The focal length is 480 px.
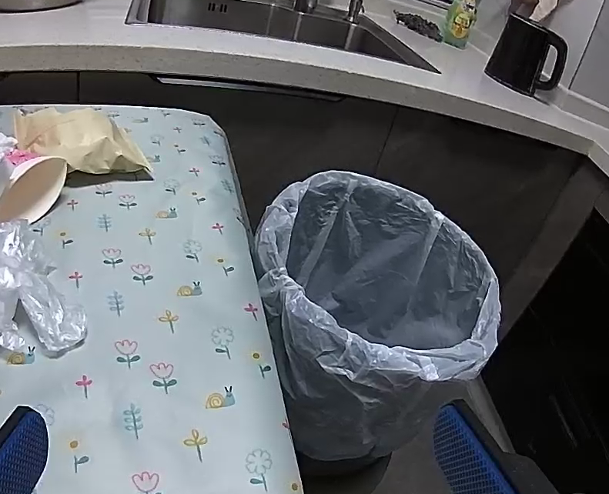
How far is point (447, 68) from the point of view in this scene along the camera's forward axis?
0.918 m

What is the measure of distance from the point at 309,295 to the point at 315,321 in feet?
0.848

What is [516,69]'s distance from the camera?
94.7 centimetres

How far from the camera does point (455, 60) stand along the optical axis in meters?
1.010

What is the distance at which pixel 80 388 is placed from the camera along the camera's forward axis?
0.266 m

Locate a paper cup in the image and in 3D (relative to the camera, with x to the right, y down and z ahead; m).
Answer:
[35,188], at (-0.230, -0.054, 0.364)

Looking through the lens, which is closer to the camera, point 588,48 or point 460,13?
point 588,48

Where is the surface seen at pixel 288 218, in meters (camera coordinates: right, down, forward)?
(-0.015, -0.027, 0.452)

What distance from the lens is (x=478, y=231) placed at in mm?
1023

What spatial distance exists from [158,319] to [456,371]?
9.28 inches

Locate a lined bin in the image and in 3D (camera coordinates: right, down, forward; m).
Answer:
(375,291), at (0.091, 0.056, 0.606)

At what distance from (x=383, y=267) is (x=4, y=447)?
0.531 meters

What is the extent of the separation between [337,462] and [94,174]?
15.72 inches

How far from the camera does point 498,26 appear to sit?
3.842ft

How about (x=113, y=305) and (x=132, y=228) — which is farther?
(x=132, y=228)

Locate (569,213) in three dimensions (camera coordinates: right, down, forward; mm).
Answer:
(622, -86, 993)

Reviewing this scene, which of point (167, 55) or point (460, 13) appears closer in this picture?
point (167, 55)

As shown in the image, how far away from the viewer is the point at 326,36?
3.550ft

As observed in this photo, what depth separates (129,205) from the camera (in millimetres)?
416
